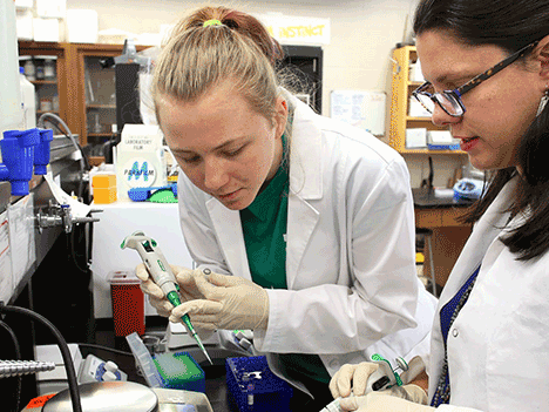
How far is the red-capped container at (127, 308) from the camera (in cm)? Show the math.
Edge pixels: (122, 271), (125, 337)
True size ~ 20.2 cm
Size in the image = sqrt((125 - 122)**2 + (337 - 271)**2) = 66 px
Focal length ~ 540 px
Distance from the camera = focal length * true size / size in the image = 540 * 20.2 / 66 = 165.3 cm
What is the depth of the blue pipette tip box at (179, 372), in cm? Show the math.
Edge pixels: (158, 371), (203, 371)
True size ~ 9.6 cm
Size in the image = 203 - 158 = 45 px
Distance from the camera = focal length * true size / size in the image = 540 * 9.6 / 45 = 115.2 cm
